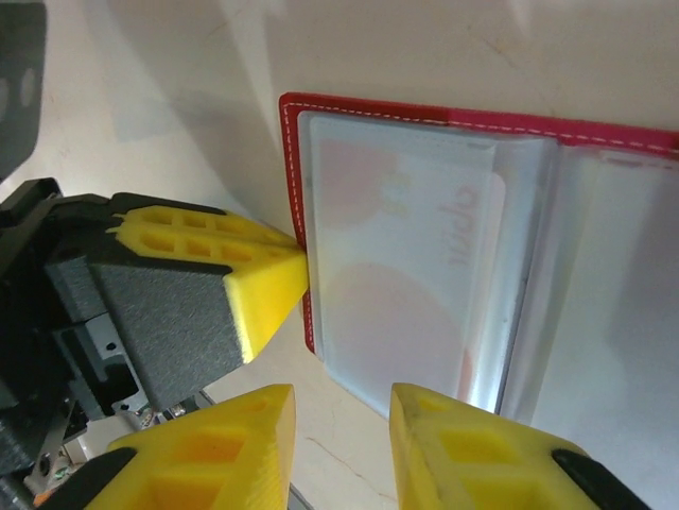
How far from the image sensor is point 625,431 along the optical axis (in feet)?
0.310

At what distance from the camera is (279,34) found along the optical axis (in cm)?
12.8

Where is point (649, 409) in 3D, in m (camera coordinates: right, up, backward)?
(0.067, -0.033, -0.089)

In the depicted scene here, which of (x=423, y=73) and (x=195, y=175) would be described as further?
(x=195, y=175)

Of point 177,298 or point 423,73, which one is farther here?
point 177,298

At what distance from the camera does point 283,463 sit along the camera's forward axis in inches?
3.17

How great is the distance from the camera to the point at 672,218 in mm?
74

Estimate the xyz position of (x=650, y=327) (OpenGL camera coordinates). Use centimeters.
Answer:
(6.3, -1.5, -8.3)

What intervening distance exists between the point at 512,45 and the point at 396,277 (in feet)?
0.194

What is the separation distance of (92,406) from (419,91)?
135 millimetres

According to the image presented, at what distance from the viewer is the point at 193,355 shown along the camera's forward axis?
12.9cm

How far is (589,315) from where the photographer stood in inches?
3.55

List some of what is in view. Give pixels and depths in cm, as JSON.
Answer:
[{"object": "table", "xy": [160, 96], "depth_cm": 20.0}]

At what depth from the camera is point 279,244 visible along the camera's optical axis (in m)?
0.151

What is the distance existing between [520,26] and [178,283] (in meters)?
0.103

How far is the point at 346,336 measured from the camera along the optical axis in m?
0.139

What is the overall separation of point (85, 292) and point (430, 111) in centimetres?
10.3

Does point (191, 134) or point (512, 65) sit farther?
point (191, 134)
